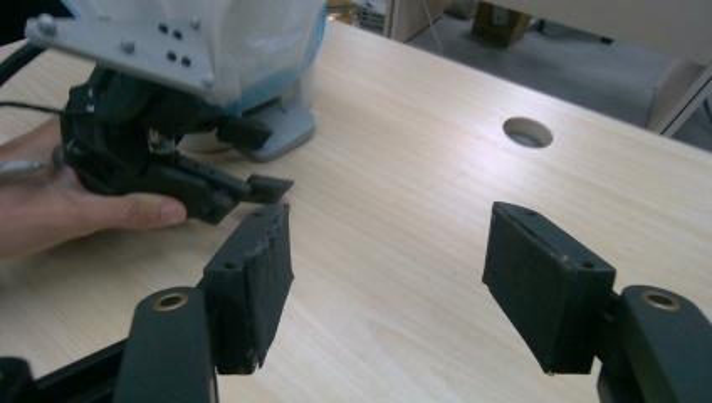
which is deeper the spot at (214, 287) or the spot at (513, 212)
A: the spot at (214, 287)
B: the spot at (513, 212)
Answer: B: the spot at (513, 212)
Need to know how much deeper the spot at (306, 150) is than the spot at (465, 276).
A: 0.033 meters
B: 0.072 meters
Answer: B: 0.072 meters
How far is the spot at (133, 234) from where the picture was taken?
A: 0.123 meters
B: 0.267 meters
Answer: B: 0.267 meters
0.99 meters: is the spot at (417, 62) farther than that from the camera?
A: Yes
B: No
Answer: B: No
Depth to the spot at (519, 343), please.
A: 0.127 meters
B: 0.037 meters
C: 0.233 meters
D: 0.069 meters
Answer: C: 0.233 meters
